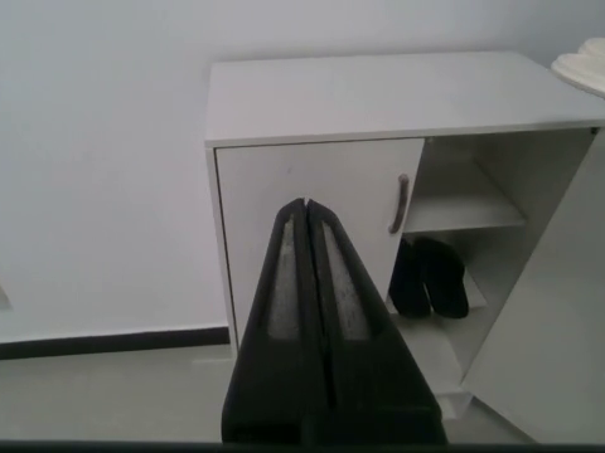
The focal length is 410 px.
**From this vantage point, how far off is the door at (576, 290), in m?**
0.651 meters

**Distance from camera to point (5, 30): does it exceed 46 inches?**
nope

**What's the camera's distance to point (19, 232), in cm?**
80.7 centimeters

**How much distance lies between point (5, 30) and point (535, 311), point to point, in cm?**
94.4 centimeters

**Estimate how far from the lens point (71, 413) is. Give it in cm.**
96.5 centimeters

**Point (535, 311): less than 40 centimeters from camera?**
nope

